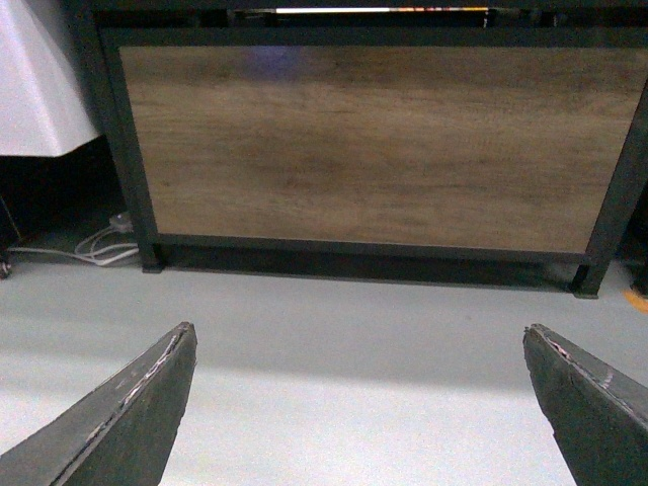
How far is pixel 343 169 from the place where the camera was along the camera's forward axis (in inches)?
32.97

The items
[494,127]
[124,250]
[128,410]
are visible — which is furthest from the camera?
[124,250]

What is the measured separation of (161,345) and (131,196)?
940mm

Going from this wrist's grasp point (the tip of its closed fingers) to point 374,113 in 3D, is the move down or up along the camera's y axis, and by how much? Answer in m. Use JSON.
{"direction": "up", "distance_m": 0.279}

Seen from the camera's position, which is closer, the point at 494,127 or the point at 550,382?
the point at 550,382

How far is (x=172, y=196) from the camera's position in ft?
3.003

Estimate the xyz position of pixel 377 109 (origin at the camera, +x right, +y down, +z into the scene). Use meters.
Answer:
(0.101, -0.263, 0.766)

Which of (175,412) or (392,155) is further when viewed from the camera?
(392,155)

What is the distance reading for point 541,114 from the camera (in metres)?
0.745

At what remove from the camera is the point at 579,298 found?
90.1 centimetres

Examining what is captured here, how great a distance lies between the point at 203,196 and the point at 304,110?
307 millimetres

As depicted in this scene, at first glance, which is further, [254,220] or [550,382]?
[254,220]

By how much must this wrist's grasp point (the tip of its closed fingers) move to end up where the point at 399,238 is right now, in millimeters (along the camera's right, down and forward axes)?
(160, -44, 804)

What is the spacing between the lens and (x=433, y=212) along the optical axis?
869 mm

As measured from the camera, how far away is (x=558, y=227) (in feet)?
2.800

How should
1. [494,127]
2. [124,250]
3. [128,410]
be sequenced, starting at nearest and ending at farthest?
[128,410]
[494,127]
[124,250]

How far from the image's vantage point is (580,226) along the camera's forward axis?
845 mm

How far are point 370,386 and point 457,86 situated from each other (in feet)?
1.863

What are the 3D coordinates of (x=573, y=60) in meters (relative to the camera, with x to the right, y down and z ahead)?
(0.430, -0.324, 0.689)

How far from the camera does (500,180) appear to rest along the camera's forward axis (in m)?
0.817

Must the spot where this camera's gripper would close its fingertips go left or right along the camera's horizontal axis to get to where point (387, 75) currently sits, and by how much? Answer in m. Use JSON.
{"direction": "right", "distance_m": 0.107}

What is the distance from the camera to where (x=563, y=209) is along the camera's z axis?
0.833 m

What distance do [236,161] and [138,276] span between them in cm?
39.4

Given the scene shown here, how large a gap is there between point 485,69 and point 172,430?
2.587 ft

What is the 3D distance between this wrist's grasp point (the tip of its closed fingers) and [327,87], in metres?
0.729

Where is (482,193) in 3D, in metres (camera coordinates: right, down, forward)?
(0.329, -0.112, 0.836)

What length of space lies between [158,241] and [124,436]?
95.7 cm
